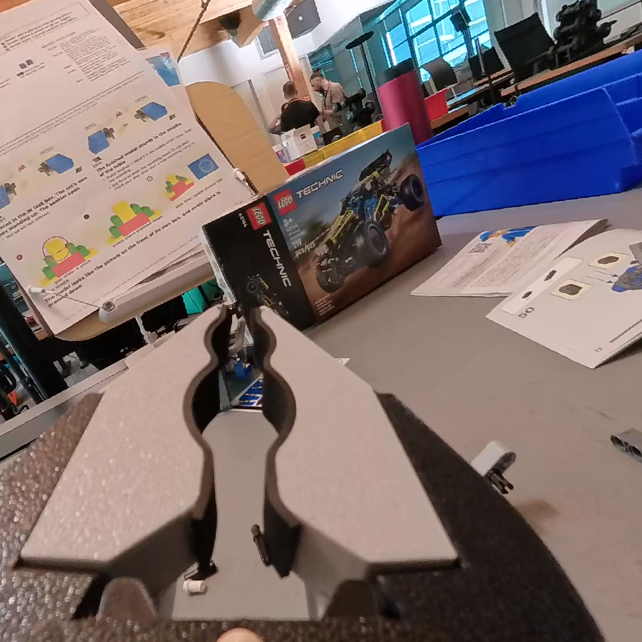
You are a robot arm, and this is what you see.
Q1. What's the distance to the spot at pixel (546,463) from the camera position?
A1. From where the picture was taken, the spot at pixel (546,463) is about 21.0 cm away.

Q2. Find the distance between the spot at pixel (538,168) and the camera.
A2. The distance from the camera to the spot at pixel (538,168) is 55.0 cm.

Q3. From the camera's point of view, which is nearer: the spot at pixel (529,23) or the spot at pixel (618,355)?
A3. The spot at pixel (529,23) and the spot at pixel (618,355) differ in depth, and the closer of them is the spot at pixel (618,355).

